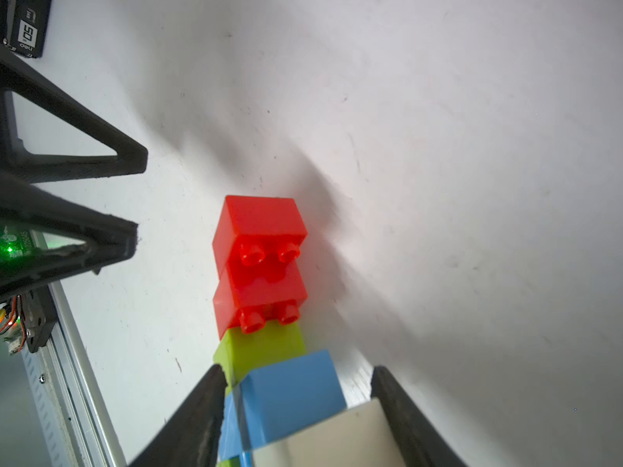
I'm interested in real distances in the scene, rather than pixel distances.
(1) what is distance between the spot at <321, 186> and the spot at <457, 377>
Tell me briefly.
Solution: About 3.5 in apart.
(2) What's the distance from my viewpoint to the spot at <445, 325>? Tell me briefly.
Solution: About 4.1 in.
(3) Are the camera and the spot at <457, 377> separated by more than 2 in?
Solution: yes
(4) How much distance separates the camera from the spot at <461, 273>? Tell me briefly.
Solution: I'd estimate 4.0 in.
(5) distance camera the spot at <389, 84>
Tell me briefly.
Solution: The camera is 4.2 in from the spot at <389, 84>.
(6) Depth of the spot at <321, 186> from the viewer? Tell me briefly.
Solution: The spot at <321, 186> sits about 4.7 in away.
(7) how far away is the spot at <253, 245> from the camera in this shot
Tell me briefly.
Solution: Its depth is about 3.8 in.
